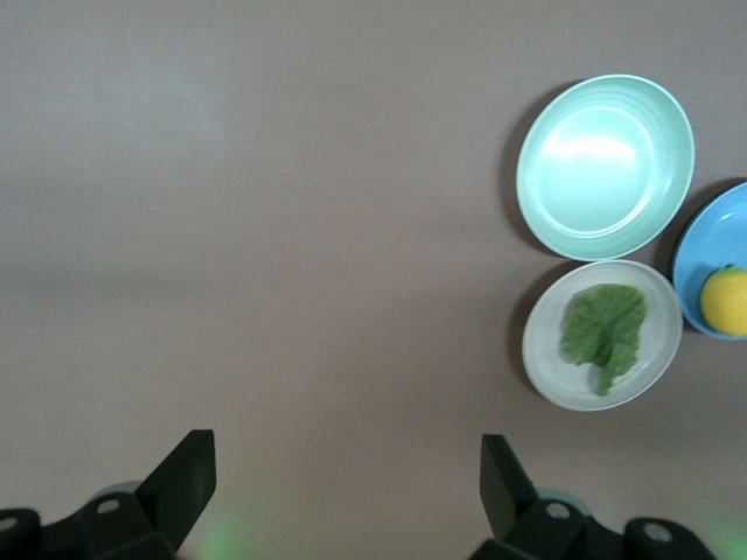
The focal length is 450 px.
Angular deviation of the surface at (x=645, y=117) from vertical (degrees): 64 degrees
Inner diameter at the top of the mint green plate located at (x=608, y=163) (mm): 187 mm
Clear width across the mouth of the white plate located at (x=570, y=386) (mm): 187 mm
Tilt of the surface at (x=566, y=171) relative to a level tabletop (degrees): 3 degrees
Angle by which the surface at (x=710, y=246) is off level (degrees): 3 degrees
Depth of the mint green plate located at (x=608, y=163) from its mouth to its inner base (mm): 22 mm
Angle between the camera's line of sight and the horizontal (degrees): 74 degrees
